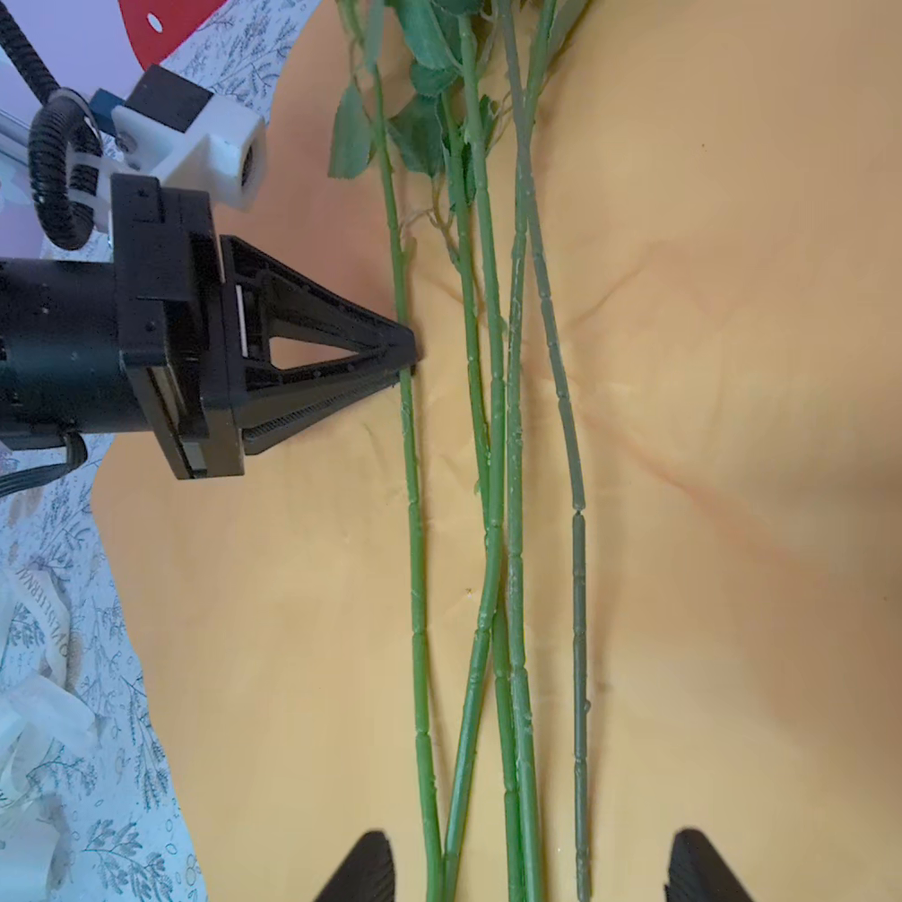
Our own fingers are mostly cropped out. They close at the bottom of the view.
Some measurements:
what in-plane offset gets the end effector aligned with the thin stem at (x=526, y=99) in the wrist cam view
Right 0.2cm and up 12.2cm
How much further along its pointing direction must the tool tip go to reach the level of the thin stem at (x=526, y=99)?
23.1cm
